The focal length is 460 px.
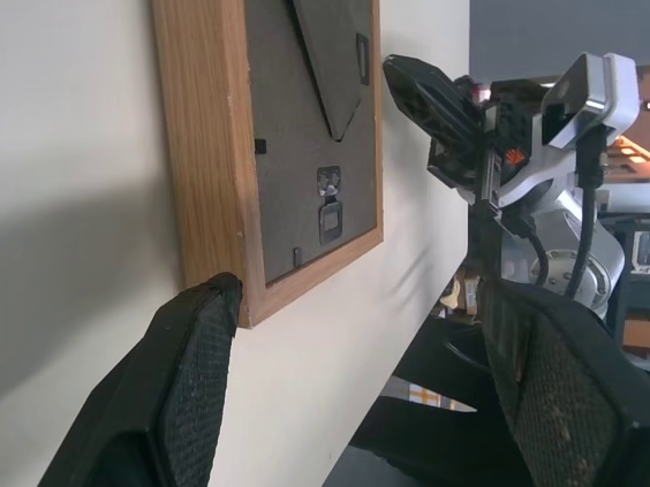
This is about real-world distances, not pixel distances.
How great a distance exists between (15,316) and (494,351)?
9.9 centimetres

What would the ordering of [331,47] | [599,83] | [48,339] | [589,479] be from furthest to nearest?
[599,83], [331,47], [48,339], [589,479]

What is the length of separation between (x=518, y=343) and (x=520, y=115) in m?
0.21

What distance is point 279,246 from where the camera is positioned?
0.14 m

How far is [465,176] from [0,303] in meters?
0.25

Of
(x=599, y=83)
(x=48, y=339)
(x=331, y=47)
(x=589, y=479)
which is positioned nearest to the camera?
(x=589, y=479)

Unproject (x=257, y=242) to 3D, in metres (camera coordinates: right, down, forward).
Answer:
(-0.018, 0.000, 0.125)

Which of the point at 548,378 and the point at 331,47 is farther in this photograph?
the point at 331,47

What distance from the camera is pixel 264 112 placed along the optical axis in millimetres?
124

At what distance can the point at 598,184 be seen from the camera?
0.24 metres

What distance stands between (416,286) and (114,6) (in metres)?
0.34

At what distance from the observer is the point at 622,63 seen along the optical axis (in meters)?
0.24

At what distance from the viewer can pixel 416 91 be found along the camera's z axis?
10.04 inches

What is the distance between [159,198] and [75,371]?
50mm

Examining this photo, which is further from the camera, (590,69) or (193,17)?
(590,69)

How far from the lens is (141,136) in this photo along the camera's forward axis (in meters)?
0.12

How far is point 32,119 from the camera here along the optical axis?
0.307ft

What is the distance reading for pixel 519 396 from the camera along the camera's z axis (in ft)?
0.26

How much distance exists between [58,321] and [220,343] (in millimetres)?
41

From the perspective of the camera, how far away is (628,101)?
0.23 metres

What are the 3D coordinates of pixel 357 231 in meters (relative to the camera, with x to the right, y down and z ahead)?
(0.014, -0.005, 0.199)

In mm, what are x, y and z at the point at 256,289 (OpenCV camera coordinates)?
(-19, 13, 125)
